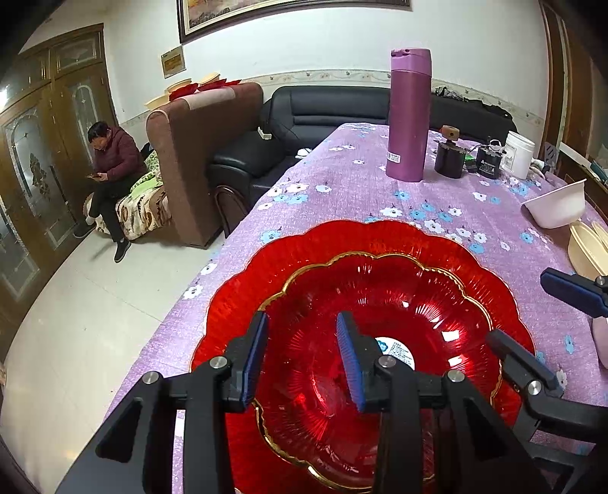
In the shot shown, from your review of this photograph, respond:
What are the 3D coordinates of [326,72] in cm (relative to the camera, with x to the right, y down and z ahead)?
(17.0, -134.7, 131.5)

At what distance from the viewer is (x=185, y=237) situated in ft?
4.552

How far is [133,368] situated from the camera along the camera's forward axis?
0.135m

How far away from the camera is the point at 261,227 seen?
250mm

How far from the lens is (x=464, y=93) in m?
1.059

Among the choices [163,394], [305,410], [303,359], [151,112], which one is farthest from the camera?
[151,112]

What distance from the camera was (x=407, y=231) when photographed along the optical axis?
17.2cm

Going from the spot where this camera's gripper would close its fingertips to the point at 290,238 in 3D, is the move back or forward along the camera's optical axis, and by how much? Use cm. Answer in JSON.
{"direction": "forward", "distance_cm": 4.1}

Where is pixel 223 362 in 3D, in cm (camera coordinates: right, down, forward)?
(-2.9, 3.9, 7.6)

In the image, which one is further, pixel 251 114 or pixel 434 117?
pixel 251 114

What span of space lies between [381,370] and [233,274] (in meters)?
0.160

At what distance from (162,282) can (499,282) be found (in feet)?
5.007

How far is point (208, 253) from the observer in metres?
1.402

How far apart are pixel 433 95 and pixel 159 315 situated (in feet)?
7.184

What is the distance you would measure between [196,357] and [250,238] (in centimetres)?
15.1

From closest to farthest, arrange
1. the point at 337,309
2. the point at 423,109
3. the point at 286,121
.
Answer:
the point at 337,309 → the point at 423,109 → the point at 286,121

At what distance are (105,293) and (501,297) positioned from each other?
1.905m

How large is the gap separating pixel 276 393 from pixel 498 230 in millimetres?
328

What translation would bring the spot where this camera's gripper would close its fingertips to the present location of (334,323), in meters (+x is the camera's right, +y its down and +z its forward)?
(0.023, 0.013, 0.030)

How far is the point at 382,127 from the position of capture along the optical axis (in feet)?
1.966

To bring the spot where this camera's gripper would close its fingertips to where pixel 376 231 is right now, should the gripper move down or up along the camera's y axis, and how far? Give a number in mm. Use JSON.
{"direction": "up", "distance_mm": 54}

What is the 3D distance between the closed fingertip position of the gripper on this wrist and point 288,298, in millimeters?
27

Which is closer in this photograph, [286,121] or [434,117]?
[434,117]

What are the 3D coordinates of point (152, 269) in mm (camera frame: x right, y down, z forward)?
(-1009, 94, 1337)

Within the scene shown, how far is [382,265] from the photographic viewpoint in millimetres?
170

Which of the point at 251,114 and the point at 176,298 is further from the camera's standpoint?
the point at 251,114

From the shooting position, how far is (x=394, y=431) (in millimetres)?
46
